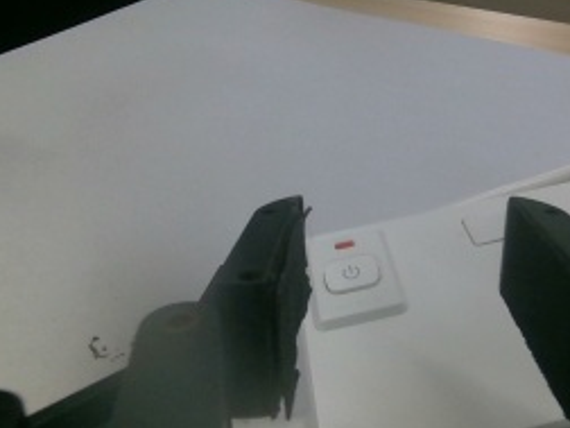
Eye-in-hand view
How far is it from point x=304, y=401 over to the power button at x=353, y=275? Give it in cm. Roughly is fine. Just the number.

4

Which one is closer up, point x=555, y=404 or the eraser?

not in frame

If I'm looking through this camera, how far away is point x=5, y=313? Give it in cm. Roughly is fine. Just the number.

22

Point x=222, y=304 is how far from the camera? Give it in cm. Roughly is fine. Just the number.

8

